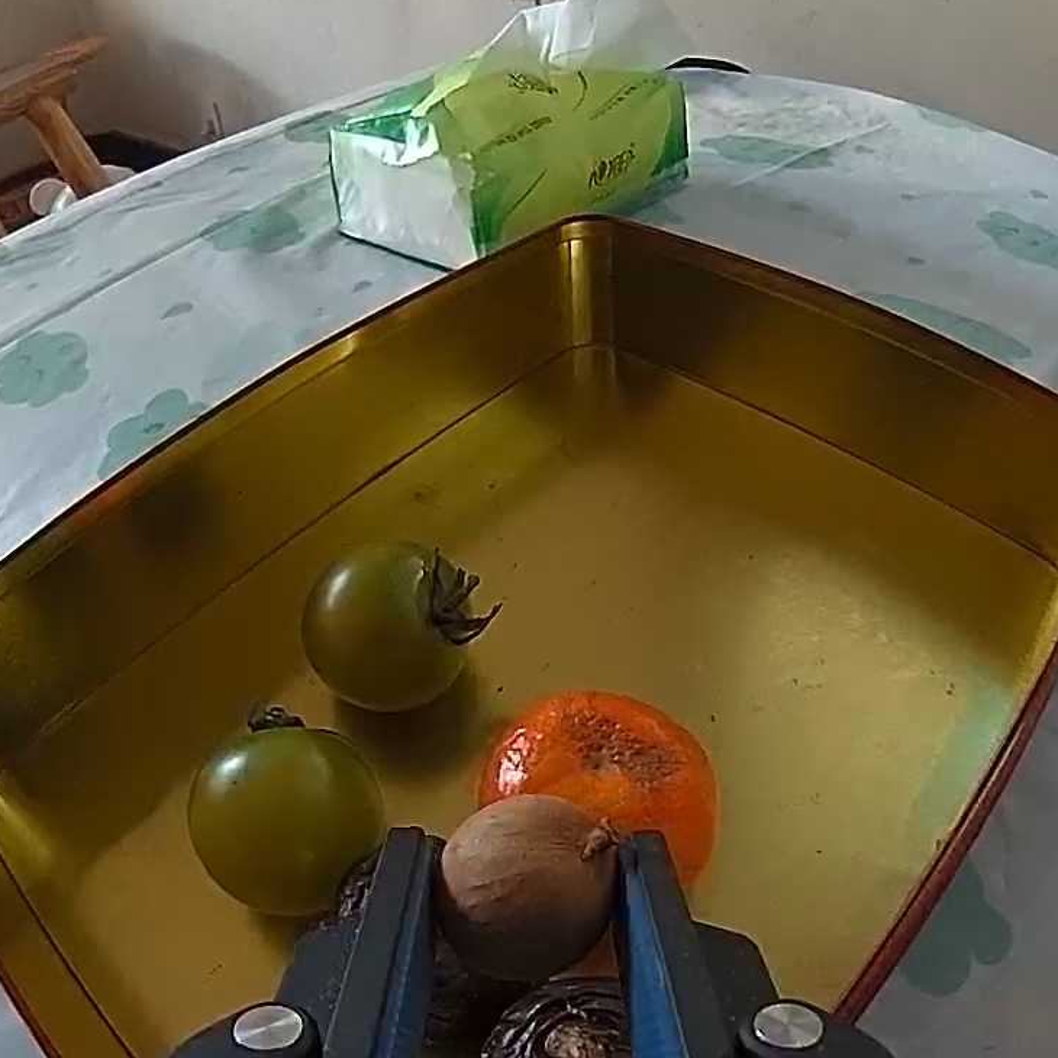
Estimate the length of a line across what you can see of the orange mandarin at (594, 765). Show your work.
Physical span ≈ 4.0 cm
Edges: (503, 731), (720, 813)
Span in the image = √((720 − 503)² + (813 − 731)²) = 232 px
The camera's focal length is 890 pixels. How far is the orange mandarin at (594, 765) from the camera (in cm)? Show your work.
Distance from the camera = focal length × physical span ÷ span in the image = 890 × 4.0 ÷ 232 = 15.3 cm
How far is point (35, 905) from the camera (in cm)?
17.0
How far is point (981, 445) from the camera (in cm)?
20.4
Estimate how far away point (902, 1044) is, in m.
0.141
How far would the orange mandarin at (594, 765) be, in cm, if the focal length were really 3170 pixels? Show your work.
Distance from the camera = focal length × physical span ÷ span in the image = 3170 × 4.0 ÷ 232 = 54.7 cm
